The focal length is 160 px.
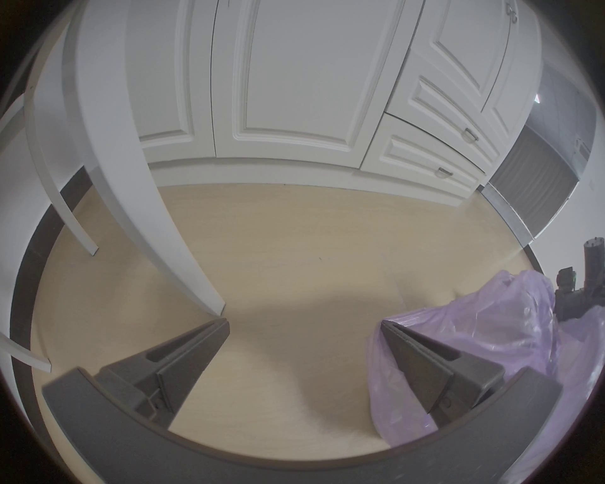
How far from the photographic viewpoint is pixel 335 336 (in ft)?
0.799

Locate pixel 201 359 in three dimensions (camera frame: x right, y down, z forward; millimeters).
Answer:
(-50, 57, 61)

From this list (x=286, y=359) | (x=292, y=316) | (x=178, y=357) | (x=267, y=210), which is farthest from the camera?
(x=267, y=210)

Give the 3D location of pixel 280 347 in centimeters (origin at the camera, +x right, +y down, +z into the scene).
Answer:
(-3.4, 15.8, 21.9)

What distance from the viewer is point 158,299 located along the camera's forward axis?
216 millimetres

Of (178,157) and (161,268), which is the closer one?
(161,268)

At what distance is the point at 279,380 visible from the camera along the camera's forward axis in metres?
0.189

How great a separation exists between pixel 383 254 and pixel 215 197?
454 millimetres

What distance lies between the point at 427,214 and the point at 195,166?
828mm

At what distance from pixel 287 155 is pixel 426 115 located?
42.0 cm

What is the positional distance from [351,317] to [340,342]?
50 mm

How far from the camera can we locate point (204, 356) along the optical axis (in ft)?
0.211

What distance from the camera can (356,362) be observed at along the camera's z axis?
221 mm

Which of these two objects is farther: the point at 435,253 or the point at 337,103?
the point at 435,253

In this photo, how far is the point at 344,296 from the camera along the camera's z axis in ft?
0.961

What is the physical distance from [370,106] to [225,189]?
0.432 m

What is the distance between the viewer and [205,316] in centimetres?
22.3

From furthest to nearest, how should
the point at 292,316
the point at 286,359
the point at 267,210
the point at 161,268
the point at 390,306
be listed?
the point at 267,210 > the point at 390,306 > the point at 292,316 > the point at 286,359 > the point at 161,268

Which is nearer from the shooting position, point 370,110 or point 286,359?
point 286,359

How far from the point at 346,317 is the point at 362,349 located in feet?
0.206

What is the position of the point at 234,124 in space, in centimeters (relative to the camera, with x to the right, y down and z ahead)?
(-15.2, -26.5, 30.1)

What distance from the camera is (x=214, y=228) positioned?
33.1 cm

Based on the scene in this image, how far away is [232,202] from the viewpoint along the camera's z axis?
1.275 ft
